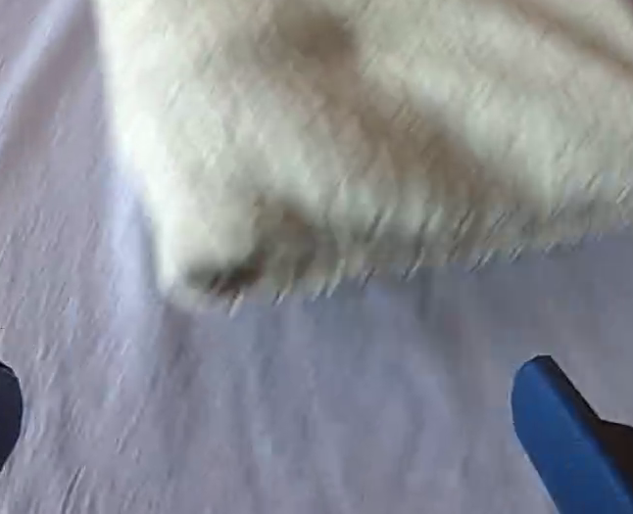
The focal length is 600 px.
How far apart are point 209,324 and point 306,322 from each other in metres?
0.028

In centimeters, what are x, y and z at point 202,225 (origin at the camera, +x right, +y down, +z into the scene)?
(-2.3, -0.6, 12.2)

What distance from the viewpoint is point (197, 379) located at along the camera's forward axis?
0.159 meters

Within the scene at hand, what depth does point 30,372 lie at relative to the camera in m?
0.146

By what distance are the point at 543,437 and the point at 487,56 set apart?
0.399 feet

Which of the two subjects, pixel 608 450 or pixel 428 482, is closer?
pixel 608 450

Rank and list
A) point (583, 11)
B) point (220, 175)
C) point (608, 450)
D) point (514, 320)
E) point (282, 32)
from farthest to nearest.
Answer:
point (583, 11) > point (514, 320) > point (282, 32) > point (220, 175) > point (608, 450)

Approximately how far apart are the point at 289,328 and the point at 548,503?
0.097m

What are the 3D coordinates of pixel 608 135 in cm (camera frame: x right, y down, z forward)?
(9.4, -3.7, 17.4)

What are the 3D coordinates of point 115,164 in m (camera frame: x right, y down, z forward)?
(-0.066, -0.030, 0.188)

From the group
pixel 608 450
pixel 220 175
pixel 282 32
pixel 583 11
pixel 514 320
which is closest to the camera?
pixel 608 450

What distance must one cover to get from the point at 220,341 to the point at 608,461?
0.113 meters

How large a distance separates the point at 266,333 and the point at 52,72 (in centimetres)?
12.7

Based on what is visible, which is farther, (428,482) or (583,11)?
(583,11)

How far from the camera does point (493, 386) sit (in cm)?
18.0

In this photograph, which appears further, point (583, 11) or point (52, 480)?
point (583, 11)

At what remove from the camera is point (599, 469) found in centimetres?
8.0

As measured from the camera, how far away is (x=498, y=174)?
0.538 ft

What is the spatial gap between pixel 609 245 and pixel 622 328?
0.038 metres

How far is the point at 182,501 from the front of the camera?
141mm

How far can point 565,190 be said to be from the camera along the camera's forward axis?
17.1 cm

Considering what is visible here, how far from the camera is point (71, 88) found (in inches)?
7.89

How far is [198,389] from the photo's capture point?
15.7 centimetres
